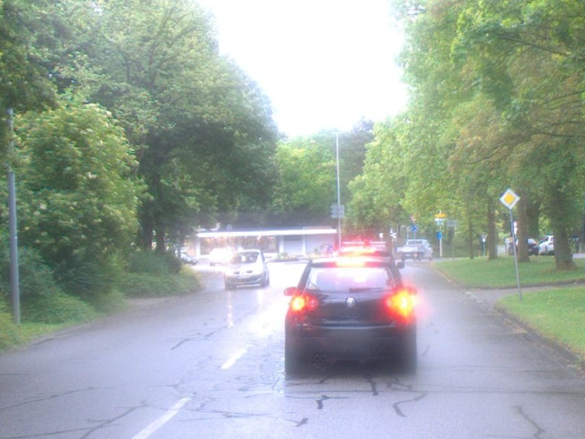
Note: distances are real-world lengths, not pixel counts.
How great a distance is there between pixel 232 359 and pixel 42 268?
12.5 metres

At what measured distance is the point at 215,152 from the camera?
53.0m

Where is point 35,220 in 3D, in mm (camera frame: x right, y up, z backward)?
(-6517, -32, -28755)

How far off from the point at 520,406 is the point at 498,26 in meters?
9.94

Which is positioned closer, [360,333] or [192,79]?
[360,333]

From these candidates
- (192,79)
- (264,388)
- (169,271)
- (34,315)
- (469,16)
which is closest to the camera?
(264,388)

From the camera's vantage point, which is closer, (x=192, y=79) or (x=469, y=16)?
(x=469, y=16)

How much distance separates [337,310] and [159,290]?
95.7ft

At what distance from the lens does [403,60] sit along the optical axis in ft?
182

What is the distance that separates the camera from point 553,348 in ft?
57.8

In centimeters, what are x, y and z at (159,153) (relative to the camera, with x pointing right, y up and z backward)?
(-544, 259, -4606)

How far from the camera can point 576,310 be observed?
946 inches

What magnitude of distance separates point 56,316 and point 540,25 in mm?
13717

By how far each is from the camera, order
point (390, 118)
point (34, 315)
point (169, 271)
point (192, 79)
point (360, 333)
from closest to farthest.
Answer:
point (360, 333), point (34, 315), point (192, 79), point (169, 271), point (390, 118)

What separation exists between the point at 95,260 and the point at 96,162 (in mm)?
2497

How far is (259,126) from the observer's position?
1883 inches

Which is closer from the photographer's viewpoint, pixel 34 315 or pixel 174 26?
pixel 34 315

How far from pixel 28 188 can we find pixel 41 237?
1.24 m

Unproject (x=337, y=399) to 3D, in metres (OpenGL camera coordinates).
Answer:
(0.48, -1.83, -11.66)

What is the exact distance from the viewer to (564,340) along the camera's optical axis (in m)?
17.2

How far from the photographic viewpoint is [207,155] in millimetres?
51842

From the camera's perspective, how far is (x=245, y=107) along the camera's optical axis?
46.9m

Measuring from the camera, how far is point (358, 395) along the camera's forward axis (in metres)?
11.9
